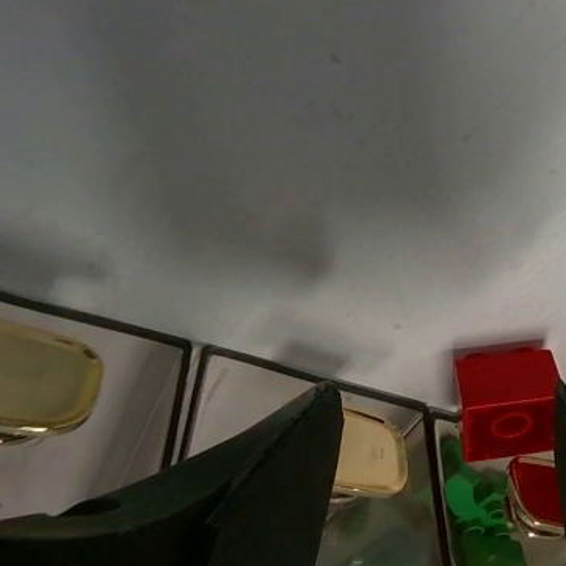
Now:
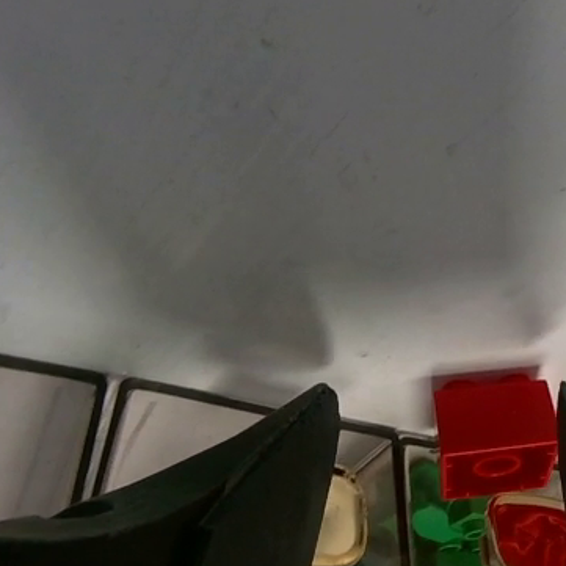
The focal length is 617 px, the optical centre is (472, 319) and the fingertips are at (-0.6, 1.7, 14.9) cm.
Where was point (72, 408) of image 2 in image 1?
[163, 371]
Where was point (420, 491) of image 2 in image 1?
[449, 465]
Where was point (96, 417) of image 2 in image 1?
[182, 380]
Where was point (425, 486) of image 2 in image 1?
[453, 461]
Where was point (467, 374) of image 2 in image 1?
[483, 347]
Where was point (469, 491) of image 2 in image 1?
[489, 453]
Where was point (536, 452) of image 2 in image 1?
[546, 411]
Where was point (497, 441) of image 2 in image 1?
[512, 400]
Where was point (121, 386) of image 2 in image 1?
[202, 352]
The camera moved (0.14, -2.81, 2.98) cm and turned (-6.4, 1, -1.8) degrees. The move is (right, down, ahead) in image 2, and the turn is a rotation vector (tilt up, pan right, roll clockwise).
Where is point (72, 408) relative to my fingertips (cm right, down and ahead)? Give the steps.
Match in image 1: (163, 371)
Lens distortion: small
Without the rotation = (163, 371) rotated by (6.4, -1, 1.8) degrees = (150, 292)
Disparity in y = 292 - 408 = -116 px
Pixels from centre = 292 - 319 = -27 px
Depth = (focal length * move down - pixels from centre * move ahead) / disparity = (617 * (-2.81) - (-27) * 2.98) / (-116) = (-1733.77 - (-80.46)) / (-116) = -1653.31 / (-116) = 14.3 cm
Right of the camera = (x - centre x) * depth / focal length = (72 - 472) * 14.3 / 617 = -9.3 cm
Down from the camera = (y - centre y) * depth / focal length = (408 - 319) * 14.3 / 617 = 2.1 cm
Offset = (right, down, depth) - fingertips = (-9.3, 2.1, 14.3) - (-0.6, 1.7, 14.9) = (-8.7, 0.4, -0.6) cm
Is that point where the fingertips would close? no
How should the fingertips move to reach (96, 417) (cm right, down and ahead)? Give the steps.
Match in image 1: (182, 380)
Lens distortion: small
Without the rotation = (182, 380) rotated by (6.4, -1, 1.8) degrees = (169, 302)
Disparity in y = 302 - 417 = -115 px
Pixels from centre = 302 - 319 = -17 px
Depth = (focal length * move down - pixels from centre * move ahead) / disparity = (617 * (-2.81) - (-17) * 2.98) / (-115) = (-1733.77 - (-50.66)) / (-115) = -1683.11 / (-115) = 14.6 cm
Right of the camera = (x - centre x) * depth / focal length = (96 - 472) * 14.6 / 617 = -8.9 cm
Down from the camera = (y - centre y) * depth / focal length = (417 - 319) * 14.6 / 617 = 2.3 cm
Offset = (right, down, depth) - fingertips = (-8.9, 2.3, 14.6) - (-0.6, 1.7, 14.9) = (-8.3, 0.6, -0.3) cm
Is that point where the fingertips would close? no
